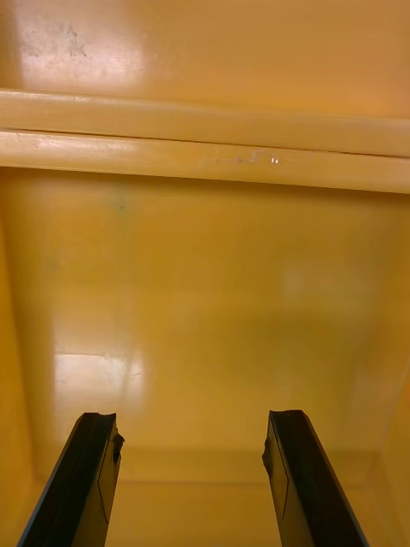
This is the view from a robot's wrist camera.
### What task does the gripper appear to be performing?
The gripper appears to be positioned over an empty container with nothing in its grasp, although the specific task is not clear.

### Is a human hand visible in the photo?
No, a human hand is not visible in the photo.

### Find the depth of the yellow bin seen at (206, 281).
around 0.234 m

### How much distance lies between the spot at (333, 393) and the yellow bin seen at (206, 281), point to point?
around 0.143 m

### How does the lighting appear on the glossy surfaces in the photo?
The lighting has a warm tone and produces soft, bright reflections on the glossy surfaces.

### If I'm looking through this camera, how far away is the spot at (360, 226)?
around 0.223 m

